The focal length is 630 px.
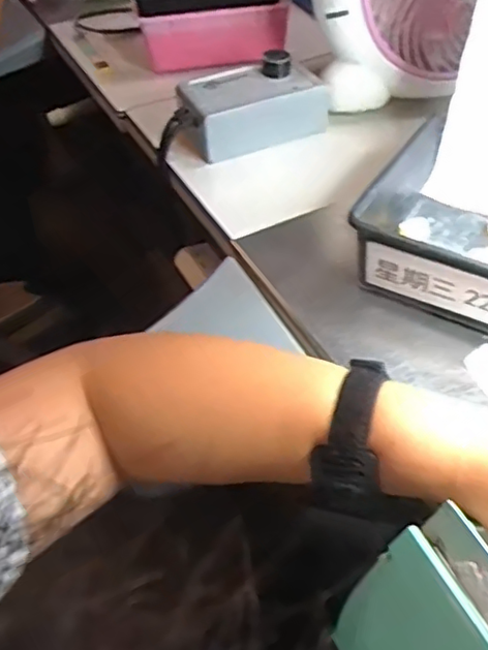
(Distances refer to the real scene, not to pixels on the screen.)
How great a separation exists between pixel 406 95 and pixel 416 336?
334 mm

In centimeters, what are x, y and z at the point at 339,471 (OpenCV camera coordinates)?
(5.2, 7.9, 33.4)

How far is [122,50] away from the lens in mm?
810

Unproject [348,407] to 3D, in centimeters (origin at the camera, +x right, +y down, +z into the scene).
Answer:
(5.7, 4.5, 34.0)

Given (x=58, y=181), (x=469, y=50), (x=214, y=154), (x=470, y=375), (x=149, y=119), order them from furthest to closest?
(x=58, y=181)
(x=149, y=119)
(x=214, y=154)
(x=469, y=50)
(x=470, y=375)

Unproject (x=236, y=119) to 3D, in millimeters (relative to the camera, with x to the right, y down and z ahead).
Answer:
(-7, -194, 605)

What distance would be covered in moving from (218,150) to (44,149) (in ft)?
1.305

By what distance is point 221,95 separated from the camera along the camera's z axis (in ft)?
1.997

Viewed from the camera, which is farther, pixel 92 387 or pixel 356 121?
pixel 356 121

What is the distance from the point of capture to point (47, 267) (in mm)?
1020

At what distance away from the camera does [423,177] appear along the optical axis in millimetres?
555

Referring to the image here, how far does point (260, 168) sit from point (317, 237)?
111mm

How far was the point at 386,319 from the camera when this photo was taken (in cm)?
45.8

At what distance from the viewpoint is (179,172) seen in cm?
60.9

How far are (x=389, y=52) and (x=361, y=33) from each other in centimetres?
3.5

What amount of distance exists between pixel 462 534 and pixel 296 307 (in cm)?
25.0

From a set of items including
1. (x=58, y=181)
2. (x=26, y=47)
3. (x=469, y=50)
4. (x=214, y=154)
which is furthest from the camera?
(x=58, y=181)

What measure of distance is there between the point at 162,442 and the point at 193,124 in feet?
1.161

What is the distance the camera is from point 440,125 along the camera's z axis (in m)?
0.538

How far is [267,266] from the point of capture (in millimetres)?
517

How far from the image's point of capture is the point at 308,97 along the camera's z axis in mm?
623

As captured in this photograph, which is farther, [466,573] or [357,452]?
[357,452]

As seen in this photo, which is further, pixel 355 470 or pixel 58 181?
pixel 58 181
